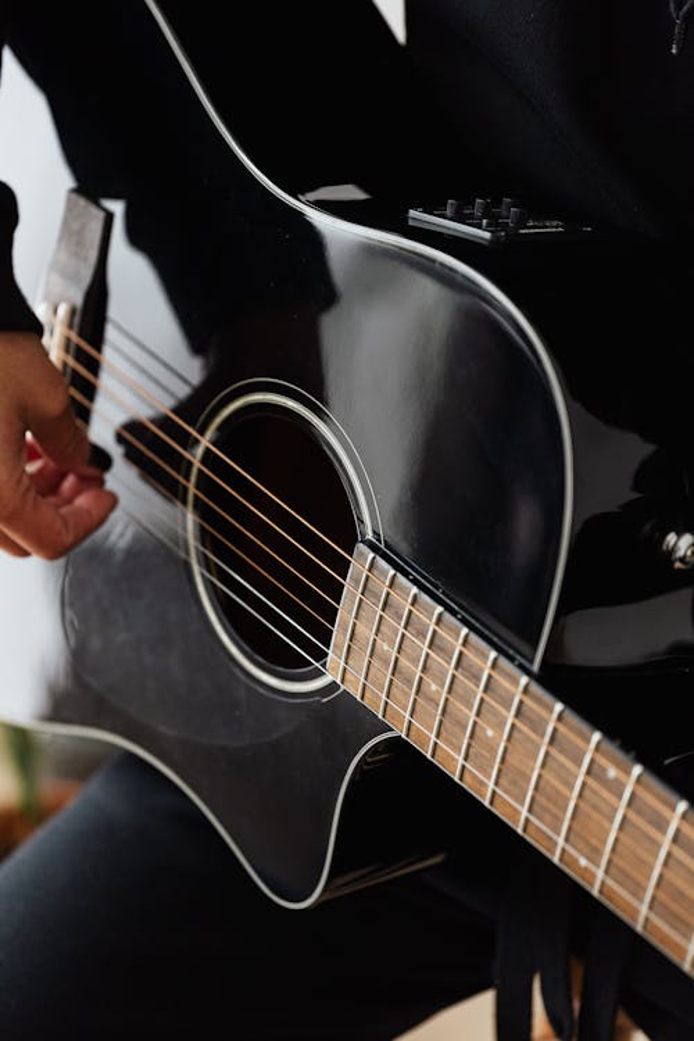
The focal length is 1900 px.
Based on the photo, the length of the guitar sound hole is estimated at 99mm.
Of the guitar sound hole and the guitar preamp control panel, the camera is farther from the guitar sound hole.
